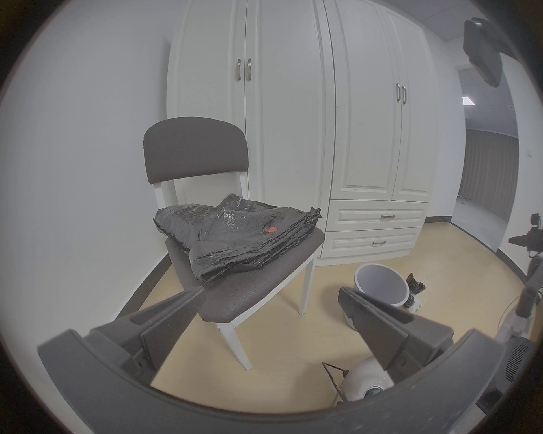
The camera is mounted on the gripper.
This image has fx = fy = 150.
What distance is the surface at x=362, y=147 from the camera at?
591 millimetres.
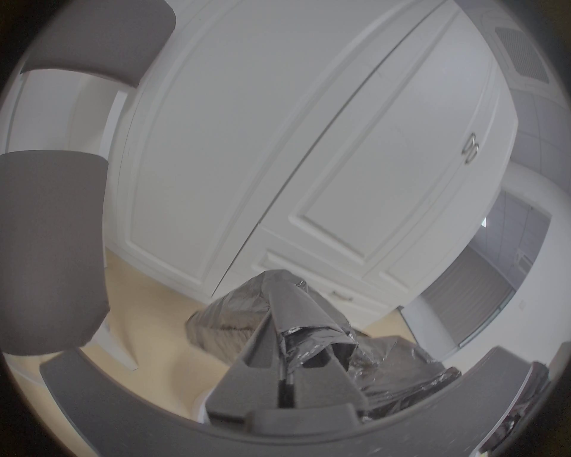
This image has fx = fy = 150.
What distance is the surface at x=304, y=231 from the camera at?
382 millimetres.
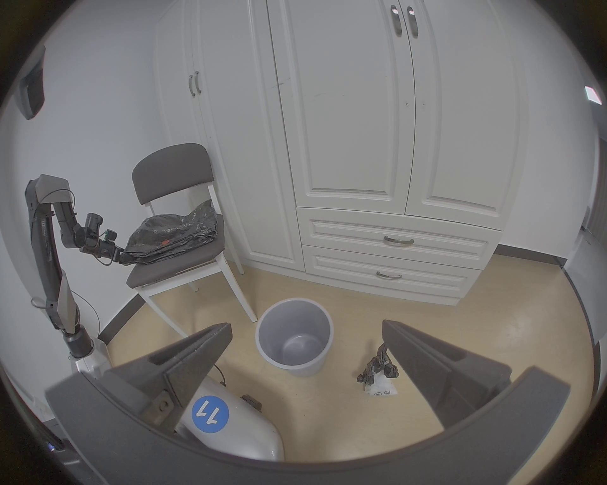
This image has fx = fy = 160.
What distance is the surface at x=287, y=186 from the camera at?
601 millimetres.
